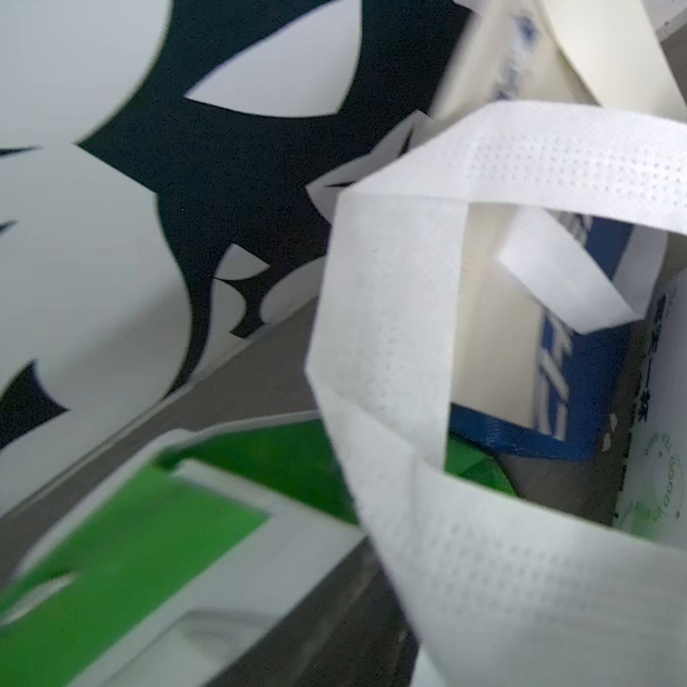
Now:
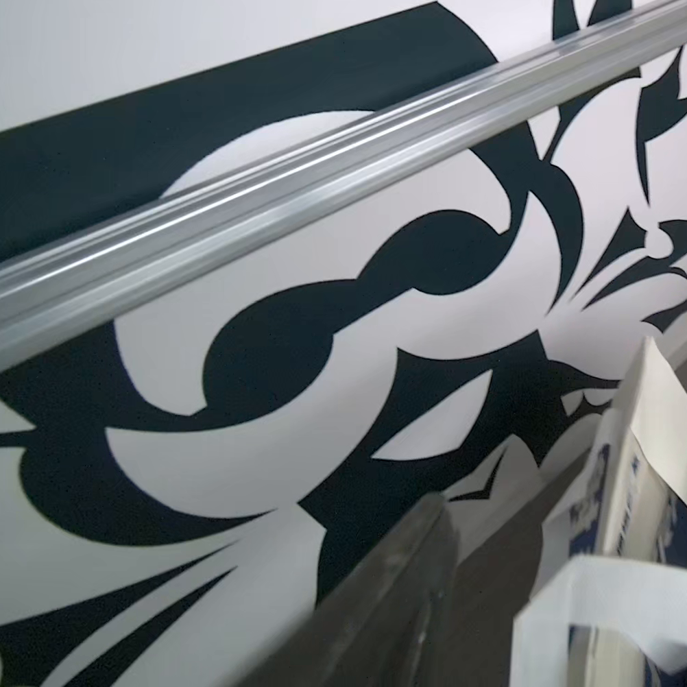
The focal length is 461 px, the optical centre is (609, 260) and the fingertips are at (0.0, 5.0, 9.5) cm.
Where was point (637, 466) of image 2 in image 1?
[533, 34]
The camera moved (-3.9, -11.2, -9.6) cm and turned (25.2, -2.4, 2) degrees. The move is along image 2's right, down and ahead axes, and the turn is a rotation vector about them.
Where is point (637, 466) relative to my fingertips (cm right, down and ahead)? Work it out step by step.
Same point in image 1: (533, 34)
Lens distortion: small, but non-square pixels can throw off triangulation
Depth by eye ~ 26.4 cm
Right of the camera ~ 1.6 cm
Down from the camera ~ 11.1 cm
From the fingertips = (right, down, depth) - fingertips = (1.6, 11.1, 26.4) - (0.0, 5.0, 9.5) = (1.6, 6.1, 16.9) cm
If I closed now, would that point be between the fingertips? no
